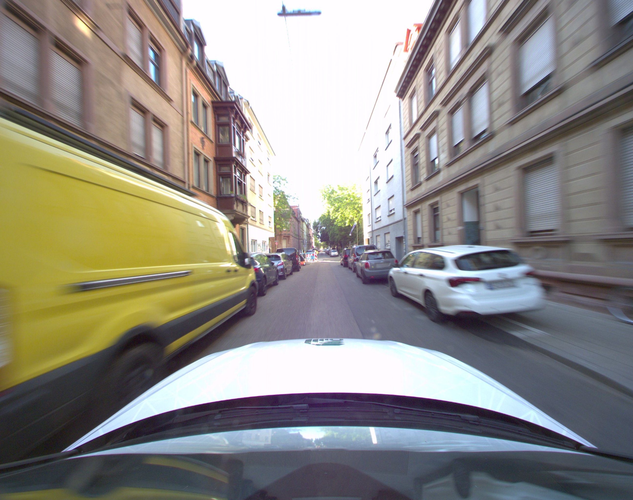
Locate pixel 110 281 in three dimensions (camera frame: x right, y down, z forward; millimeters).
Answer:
(-1743, 270, 1965)

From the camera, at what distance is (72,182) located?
181 cm

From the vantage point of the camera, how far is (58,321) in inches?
62.9

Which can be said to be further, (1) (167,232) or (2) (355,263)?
(2) (355,263)

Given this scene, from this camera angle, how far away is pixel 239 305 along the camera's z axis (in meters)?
5.12

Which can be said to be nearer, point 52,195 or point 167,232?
point 52,195

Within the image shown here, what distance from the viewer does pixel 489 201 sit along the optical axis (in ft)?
25.6

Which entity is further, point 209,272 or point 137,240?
point 209,272

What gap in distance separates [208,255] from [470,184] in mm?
9172

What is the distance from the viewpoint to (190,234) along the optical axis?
333 centimetres

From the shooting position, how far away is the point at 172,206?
3.00 meters

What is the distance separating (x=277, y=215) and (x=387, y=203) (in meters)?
22.9

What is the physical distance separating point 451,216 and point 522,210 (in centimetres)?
349

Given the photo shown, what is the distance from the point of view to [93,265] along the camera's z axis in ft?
6.16

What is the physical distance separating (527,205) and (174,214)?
8.46 m

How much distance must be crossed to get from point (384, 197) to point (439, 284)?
57.3 ft

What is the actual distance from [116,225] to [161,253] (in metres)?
0.61

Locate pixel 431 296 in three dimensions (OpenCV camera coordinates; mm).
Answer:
(2292, 987, 4901)

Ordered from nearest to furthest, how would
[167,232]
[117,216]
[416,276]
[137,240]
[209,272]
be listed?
[117,216] → [137,240] → [167,232] → [209,272] → [416,276]

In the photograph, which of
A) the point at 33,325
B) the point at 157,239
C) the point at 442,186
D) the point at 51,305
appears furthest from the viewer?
the point at 442,186

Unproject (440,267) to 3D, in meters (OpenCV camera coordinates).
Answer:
(2.38, 0.38, 4.71)

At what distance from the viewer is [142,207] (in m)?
2.48

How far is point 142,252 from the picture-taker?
7.94ft
